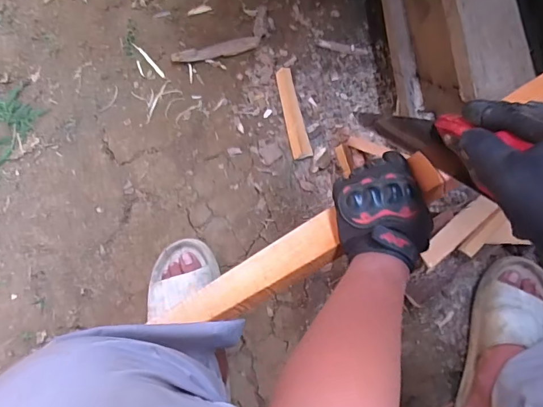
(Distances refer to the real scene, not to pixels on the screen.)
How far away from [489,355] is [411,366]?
0.13 m

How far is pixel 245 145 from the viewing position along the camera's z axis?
2.640 feet

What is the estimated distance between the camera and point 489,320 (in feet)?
2.13

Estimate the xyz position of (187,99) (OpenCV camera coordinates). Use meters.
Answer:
(-0.162, -0.200, 0.836)

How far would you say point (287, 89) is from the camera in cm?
81.1

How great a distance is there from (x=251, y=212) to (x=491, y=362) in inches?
17.02

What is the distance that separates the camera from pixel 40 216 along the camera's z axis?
794mm

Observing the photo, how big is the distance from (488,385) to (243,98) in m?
0.62

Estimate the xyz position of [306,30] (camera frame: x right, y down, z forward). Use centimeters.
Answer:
(6.9, -33.8, 85.2)

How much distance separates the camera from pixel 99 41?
0.86 m

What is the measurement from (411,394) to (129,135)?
2.201 ft

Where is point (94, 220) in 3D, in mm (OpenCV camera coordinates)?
(-322, 30, 788)

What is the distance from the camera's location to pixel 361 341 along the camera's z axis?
0.32 meters

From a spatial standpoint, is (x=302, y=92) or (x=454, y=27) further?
(x=302, y=92)

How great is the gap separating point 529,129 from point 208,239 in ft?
1.81

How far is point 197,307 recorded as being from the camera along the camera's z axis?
1.736ft

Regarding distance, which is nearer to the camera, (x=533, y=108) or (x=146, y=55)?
(x=533, y=108)

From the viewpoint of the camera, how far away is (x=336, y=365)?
29.2 cm

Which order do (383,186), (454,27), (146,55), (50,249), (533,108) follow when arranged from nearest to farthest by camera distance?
1. (533,108)
2. (383,186)
3. (454,27)
4. (50,249)
5. (146,55)

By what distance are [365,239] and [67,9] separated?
78.8 cm

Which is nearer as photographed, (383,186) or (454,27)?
(383,186)

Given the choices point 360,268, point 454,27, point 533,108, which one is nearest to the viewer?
point 533,108

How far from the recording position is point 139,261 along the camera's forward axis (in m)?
0.76
